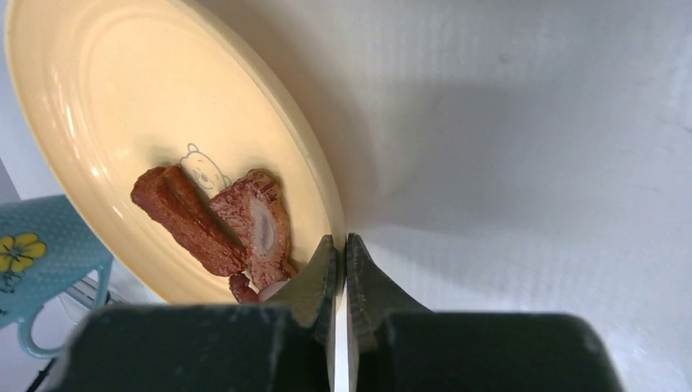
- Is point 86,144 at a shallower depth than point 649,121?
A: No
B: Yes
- A
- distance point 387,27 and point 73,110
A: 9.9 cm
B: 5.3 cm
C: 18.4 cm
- C
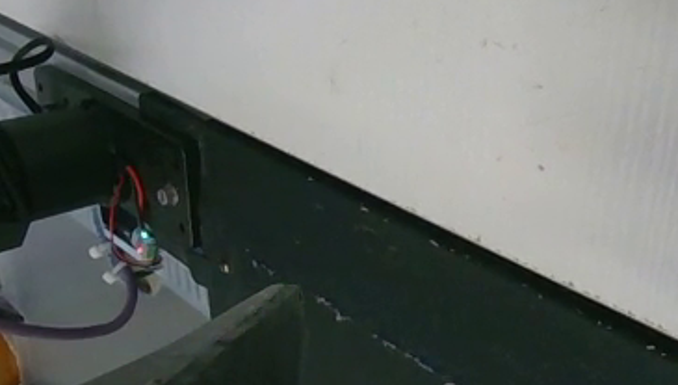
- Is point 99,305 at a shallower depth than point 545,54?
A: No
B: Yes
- A
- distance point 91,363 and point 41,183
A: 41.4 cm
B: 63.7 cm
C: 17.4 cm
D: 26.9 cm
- D
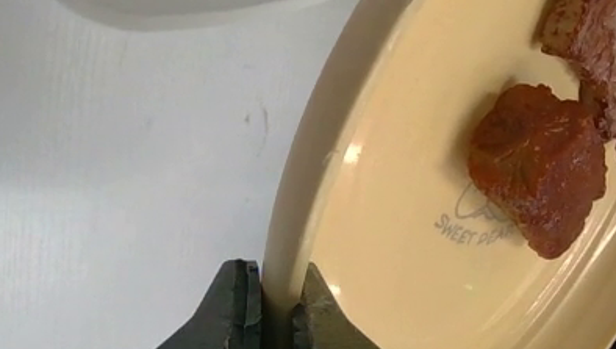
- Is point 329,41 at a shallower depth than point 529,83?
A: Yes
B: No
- B
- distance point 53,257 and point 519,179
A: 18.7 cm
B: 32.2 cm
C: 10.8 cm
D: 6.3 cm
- B
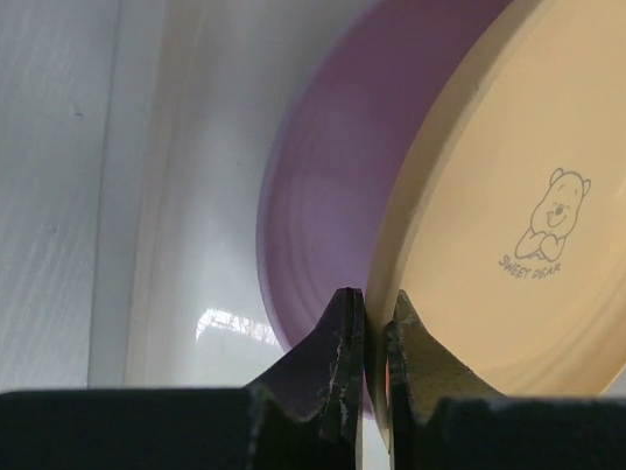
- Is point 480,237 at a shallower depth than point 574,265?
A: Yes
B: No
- A
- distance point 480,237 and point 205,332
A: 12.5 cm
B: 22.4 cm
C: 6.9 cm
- A
